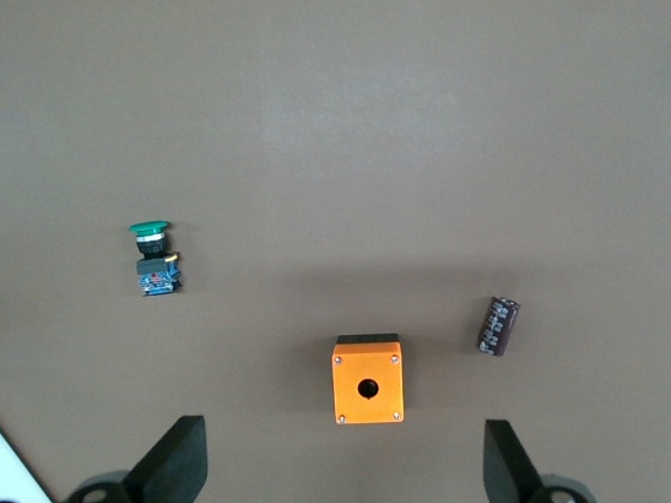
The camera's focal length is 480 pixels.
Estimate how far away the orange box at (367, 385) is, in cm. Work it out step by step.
Real size ≈ 9.3 cm
Edge pixels: (365, 335), (369, 422)
Size in pixels = √((369 − 365)² + (422 − 335)²) = 87 px
Depth = focal length × real size / size in pixels = 480 × 9.3 / 87 = 51.3 cm
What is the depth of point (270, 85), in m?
0.504
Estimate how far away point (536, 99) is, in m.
0.508
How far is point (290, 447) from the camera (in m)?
0.578
